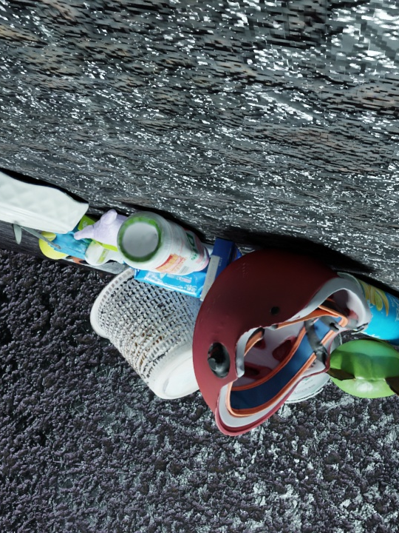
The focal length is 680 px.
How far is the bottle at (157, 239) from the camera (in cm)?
86.1
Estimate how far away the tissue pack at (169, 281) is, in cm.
113.5
